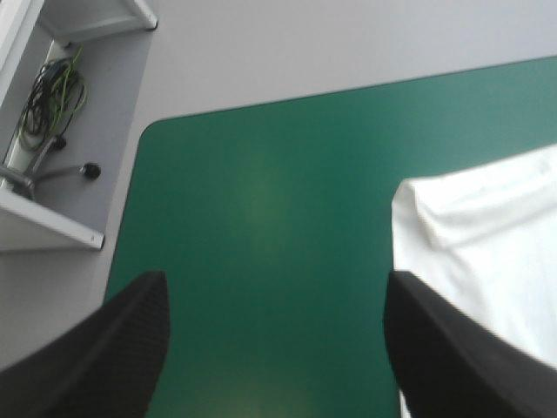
Would a 100 mm advance of the TCP along its approach vector fall short of the T-shirt at (x=487, y=252)? Return a boolean.
Answer: True
The T-shirt at (x=487, y=252) on the left side of the tool? Return a boolean.
Answer: False
